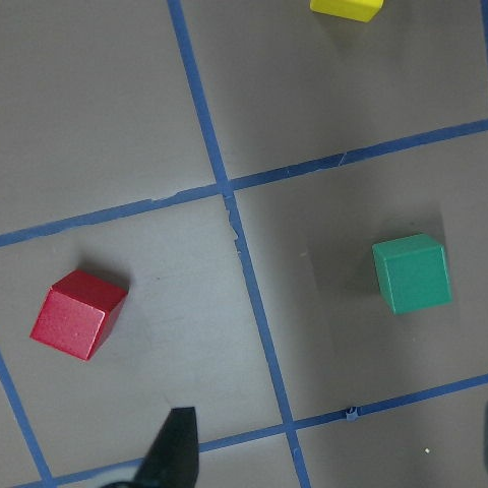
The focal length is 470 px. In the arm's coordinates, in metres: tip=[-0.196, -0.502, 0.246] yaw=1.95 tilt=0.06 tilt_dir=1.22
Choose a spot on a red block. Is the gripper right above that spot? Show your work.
Red block: pixel (81, 305)
Spot straight below the gripper: (304, 265)
Error right in the image ~ -0.177 m
Error up in the image ~ -0.018 m
Image right, in the arm's axes = (cos(yaw), sin(yaw)) = (cos(1.95), sin(1.95)) = (-0.370, 0.929)
Image up, in the arm's axes = (-sin(yaw), cos(yaw)) = (-0.929, -0.370)
Move = error right * image right + error up * image up = -0.177 * (-0.370, 0.929) + (-0.018) * (-0.929, -0.370) = (0.082, -0.158) m
New position = tip + move = (-0.196, -0.502) + (0.082, -0.158) = (-0.114, -0.660) m
Distance to move = sqrt(0.082**2 + (-0.158)**2) = 0.178 m
Lined up (within 0.02 m)? 0.178 >= 0.02, so no
